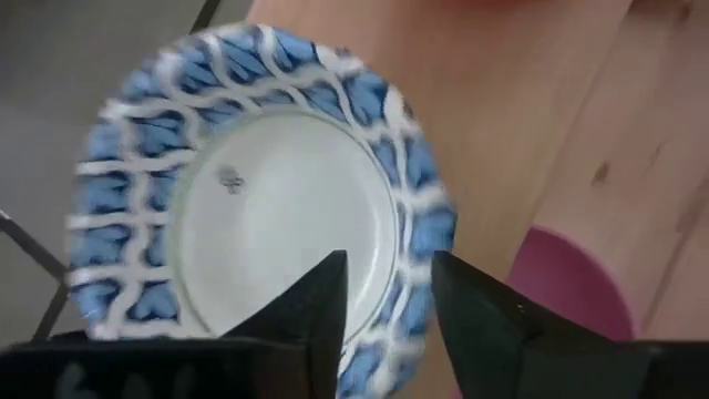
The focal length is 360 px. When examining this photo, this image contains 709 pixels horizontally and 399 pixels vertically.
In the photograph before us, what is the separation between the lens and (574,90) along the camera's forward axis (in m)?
0.162

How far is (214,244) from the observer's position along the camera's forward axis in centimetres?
18.8

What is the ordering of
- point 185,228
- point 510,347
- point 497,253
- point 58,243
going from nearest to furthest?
point 510,347 < point 497,253 < point 185,228 < point 58,243

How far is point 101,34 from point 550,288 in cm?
205.3

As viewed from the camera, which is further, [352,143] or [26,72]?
[26,72]

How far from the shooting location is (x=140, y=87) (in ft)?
0.517

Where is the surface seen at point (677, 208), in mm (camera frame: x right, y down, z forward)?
(241, 4, 268)

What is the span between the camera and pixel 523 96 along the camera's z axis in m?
0.167

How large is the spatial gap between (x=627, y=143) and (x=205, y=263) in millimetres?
319

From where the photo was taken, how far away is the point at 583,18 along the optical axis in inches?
6.47

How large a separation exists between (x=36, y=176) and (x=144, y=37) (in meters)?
0.820

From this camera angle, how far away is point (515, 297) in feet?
0.243

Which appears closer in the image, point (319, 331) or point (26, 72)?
point (319, 331)

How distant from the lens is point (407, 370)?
0.407 ft

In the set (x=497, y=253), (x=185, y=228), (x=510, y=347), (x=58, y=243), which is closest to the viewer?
(x=510, y=347)

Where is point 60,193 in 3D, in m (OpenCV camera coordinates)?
(-1.322, -0.043, 1.577)

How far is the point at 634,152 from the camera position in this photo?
0.280 meters

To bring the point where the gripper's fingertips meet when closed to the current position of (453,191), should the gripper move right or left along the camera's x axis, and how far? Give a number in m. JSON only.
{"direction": "right", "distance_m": 0.036}

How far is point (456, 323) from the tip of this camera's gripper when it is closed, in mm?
30

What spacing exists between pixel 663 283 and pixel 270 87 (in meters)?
0.307

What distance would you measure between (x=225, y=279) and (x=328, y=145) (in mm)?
87

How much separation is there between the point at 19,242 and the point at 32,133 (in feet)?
1.664

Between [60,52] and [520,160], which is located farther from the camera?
[60,52]

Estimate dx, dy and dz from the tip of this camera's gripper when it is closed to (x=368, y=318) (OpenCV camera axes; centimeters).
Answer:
(-0.6, 3.0, 4.3)

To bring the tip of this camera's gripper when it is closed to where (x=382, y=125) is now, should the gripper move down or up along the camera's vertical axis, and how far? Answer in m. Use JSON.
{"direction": "up", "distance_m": 0.048}

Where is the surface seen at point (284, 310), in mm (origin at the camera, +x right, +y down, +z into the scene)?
(-14, 20, 67)

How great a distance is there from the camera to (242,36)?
0.148 metres
